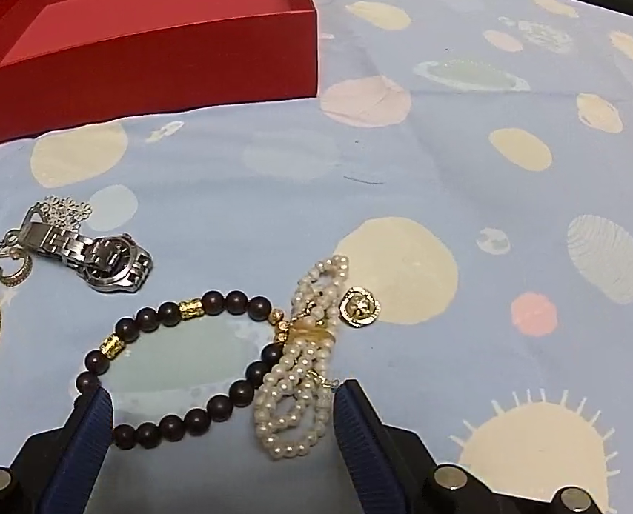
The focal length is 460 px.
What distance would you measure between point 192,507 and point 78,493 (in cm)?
4.8

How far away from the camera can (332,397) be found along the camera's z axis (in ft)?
0.44

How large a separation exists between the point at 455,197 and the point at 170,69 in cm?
14.4

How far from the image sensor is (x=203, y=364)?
0.14m

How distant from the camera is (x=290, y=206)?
0.603 ft

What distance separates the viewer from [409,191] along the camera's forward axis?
19.0 centimetres

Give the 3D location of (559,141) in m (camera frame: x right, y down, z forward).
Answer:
(0.134, -0.061, 0.216)

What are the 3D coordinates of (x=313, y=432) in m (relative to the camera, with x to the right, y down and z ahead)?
(0.001, 0.052, 0.129)

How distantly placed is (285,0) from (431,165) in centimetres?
19.9

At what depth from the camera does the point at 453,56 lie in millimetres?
261

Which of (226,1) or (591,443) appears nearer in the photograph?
(591,443)

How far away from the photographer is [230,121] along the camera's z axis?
0.22 metres

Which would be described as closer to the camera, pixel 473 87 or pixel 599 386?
pixel 599 386

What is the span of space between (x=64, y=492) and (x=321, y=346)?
0.287ft

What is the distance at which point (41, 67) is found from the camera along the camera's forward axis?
18.2 cm

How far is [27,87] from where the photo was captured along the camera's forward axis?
0.620 ft

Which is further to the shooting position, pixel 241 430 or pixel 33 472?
pixel 241 430
